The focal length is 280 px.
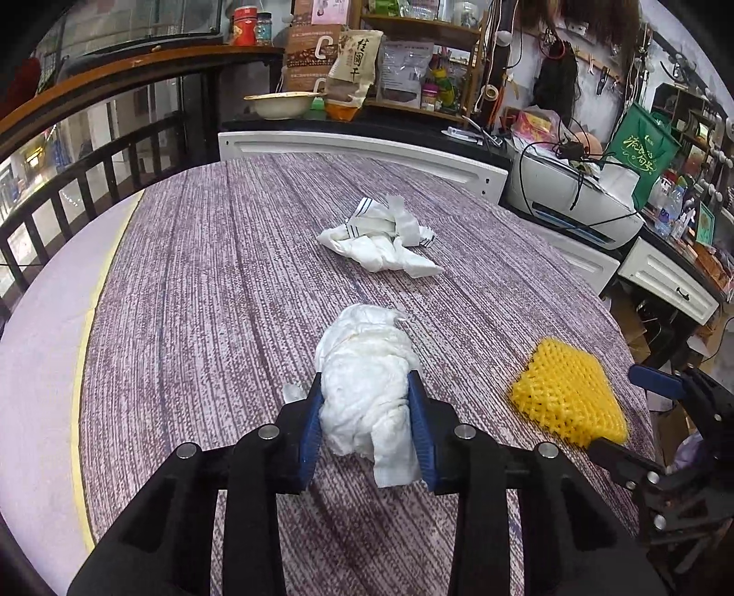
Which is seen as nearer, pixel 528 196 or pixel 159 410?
pixel 159 410

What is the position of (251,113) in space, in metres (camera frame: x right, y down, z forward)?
(-0.362, -0.606, 0.665)

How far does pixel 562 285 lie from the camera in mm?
268

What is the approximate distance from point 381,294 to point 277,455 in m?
0.169

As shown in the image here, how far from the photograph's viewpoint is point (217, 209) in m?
0.301

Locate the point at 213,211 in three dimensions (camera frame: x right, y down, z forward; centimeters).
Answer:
(-19.2, -12.1, 29.8)

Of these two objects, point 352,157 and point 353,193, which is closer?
point 353,193

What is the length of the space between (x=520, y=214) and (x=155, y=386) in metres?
0.767

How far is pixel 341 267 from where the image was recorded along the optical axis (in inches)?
9.60

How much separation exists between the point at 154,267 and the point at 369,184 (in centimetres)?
29.8

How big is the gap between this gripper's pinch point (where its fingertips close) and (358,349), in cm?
2.1

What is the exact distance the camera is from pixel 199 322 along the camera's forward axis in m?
0.186

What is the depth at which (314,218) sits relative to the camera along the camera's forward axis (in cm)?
29.6

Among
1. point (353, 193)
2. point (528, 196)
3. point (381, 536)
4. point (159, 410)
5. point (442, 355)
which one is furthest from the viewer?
point (528, 196)

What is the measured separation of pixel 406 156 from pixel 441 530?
66.9 cm

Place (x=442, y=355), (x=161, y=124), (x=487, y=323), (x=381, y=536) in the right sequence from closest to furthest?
(x=381, y=536), (x=442, y=355), (x=487, y=323), (x=161, y=124)

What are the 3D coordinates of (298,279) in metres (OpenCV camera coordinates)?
(-0.057, -0.024, 0.228)

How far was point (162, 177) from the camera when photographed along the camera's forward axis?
3.187ft

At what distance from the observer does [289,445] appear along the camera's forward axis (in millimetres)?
72

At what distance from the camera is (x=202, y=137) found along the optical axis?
95.2cm

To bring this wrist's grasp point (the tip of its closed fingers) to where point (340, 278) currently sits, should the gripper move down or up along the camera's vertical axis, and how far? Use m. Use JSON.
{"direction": "up", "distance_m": 0.059}

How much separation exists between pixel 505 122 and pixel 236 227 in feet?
3.027

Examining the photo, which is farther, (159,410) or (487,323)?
(487,323)

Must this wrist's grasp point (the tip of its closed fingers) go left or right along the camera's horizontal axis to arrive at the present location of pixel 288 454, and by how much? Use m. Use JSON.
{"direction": "left", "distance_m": 0.022}

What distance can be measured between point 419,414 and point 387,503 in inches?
2.93

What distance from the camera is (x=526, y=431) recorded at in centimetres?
15.2

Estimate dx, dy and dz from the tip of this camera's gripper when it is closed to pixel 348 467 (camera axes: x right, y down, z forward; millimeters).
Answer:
(-10, 50, 2)
